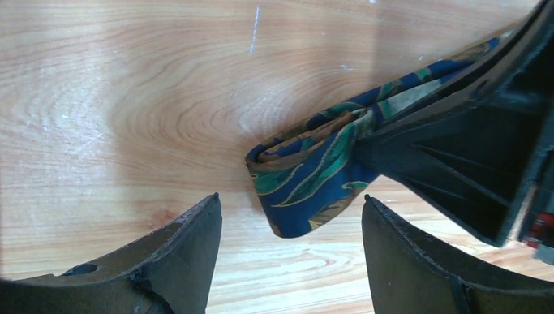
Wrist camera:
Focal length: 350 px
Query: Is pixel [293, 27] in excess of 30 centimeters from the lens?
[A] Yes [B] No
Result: B
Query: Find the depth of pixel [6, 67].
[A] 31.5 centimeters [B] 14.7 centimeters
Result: B
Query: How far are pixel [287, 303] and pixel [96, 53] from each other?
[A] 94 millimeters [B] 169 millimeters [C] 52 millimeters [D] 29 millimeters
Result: B
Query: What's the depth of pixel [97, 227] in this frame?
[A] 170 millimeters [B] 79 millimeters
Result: A
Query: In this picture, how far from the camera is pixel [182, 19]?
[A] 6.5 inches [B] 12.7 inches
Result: A
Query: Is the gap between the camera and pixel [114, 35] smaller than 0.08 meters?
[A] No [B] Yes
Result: A
